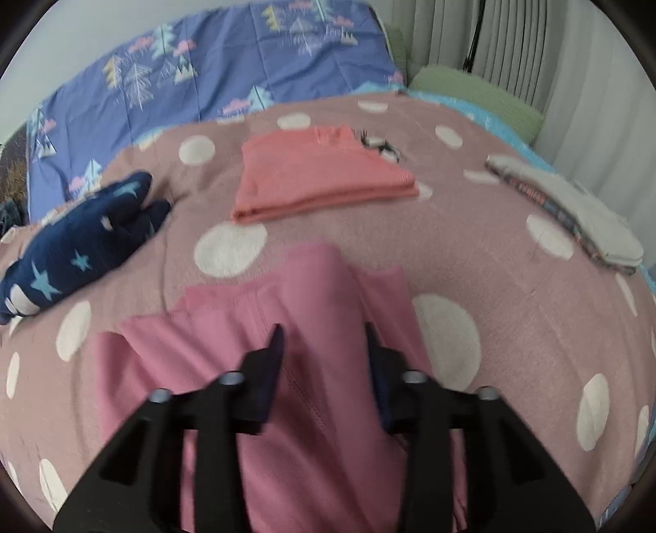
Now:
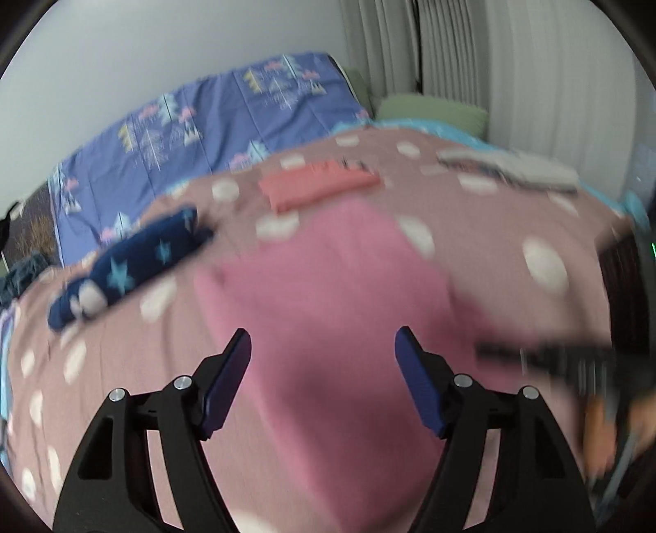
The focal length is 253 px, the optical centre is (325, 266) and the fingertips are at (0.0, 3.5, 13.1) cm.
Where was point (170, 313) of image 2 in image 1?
[81, 355]
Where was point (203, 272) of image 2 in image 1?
[110, 320]
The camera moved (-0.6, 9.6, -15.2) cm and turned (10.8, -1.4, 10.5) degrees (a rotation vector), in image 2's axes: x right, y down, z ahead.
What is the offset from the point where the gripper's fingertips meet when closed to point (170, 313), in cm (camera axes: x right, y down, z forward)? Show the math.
Same point in image 1: (81, 355)
Lens distortion: too large to triangulate
Estimated depth ~ 26.0 cm
Right of the camera ~ -18.6 cm
Down from the camera ~ 5.6 cm
From the fingertips = (right, down, depth) - fingertips = (-18.6, 5.6, 26.0) - (0.0, 3.5, 13.1) = (-18.6, 2.1, 12.9) cm
Between the fingers? no
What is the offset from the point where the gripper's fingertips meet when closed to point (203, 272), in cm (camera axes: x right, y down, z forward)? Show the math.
Same point in image 1: (110, 320)
Lens distortion: too large to triangulate
Estimated depth ~ 29.9 cm
Right of the camera ~ -15.6 cm
Down from the camera ~ 0.7 cm
From the fingertips = (right, down, depth) - fingertips = (-15.6, 0.7, 29.9) - (0.0, 3.5, 13.1) = (-15.6, -2.8, 16.8) cm
Between the fingers? no
